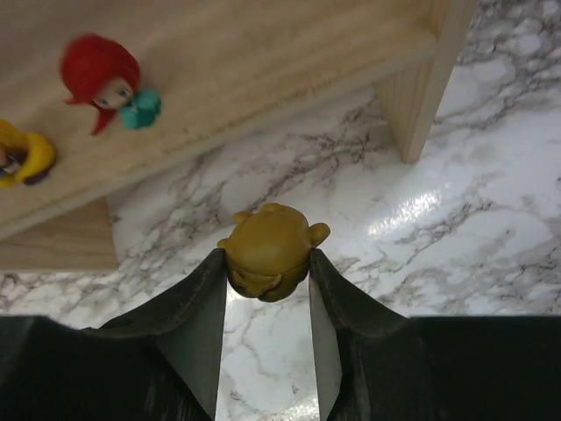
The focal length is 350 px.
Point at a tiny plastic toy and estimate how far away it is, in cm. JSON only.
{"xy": [100, 72], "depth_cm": 15.7}
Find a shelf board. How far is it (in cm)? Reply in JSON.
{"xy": [234, 66], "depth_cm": 19.1}
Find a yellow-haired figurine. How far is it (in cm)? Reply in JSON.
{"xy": [28, 157], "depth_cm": 20.4}
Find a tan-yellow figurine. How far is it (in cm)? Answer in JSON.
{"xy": [267, 247], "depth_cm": 12.6}
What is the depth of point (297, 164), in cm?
39.9
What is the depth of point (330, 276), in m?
0.11
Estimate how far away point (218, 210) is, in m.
0.42
